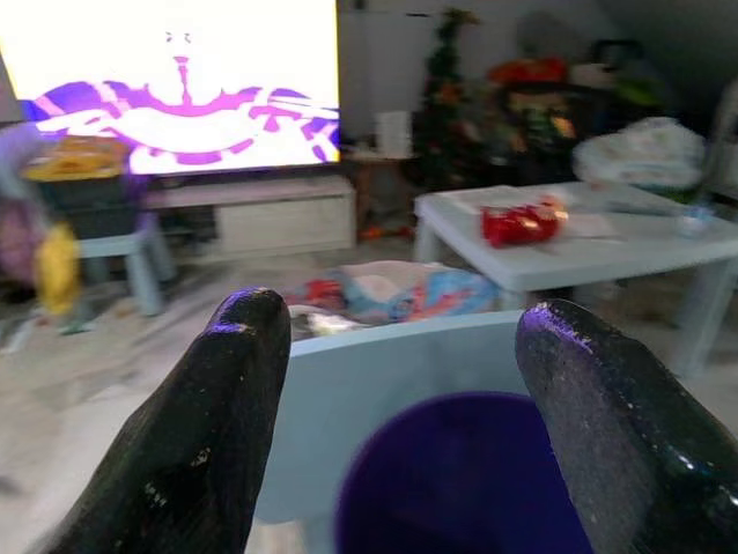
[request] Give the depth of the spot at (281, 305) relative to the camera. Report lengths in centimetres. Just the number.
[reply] 10.3
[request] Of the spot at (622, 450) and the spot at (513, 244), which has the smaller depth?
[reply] spot at (622, 450)
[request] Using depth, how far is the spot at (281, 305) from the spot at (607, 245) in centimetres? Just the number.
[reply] 113.8
